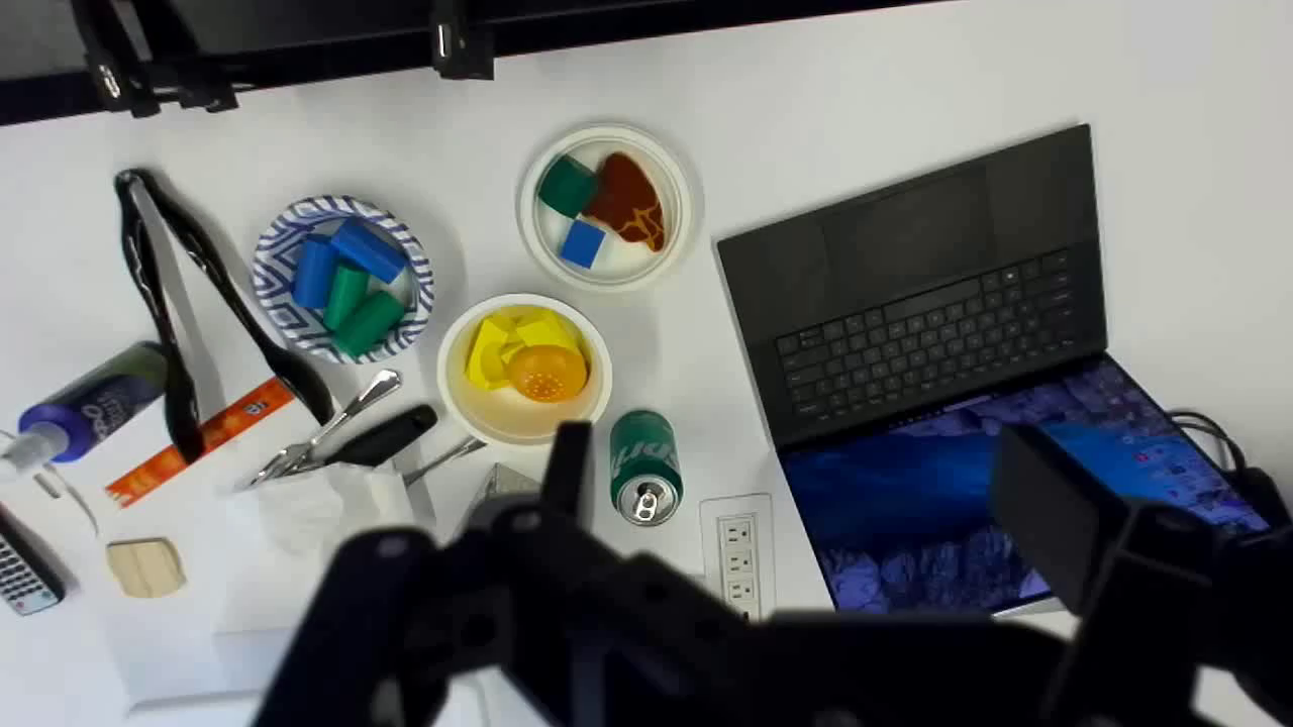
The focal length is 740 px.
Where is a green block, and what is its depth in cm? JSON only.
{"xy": [567, 186], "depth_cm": 64.2}
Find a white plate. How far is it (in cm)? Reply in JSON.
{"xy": [626, 268], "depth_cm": 69.8}
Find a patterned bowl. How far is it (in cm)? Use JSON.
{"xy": [270, 266], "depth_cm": 62.0}
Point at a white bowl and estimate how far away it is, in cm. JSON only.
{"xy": [456, 389], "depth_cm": 66.4}
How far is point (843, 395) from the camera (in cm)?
76.0
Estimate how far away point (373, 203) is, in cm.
65.5
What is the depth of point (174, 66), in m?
0.52
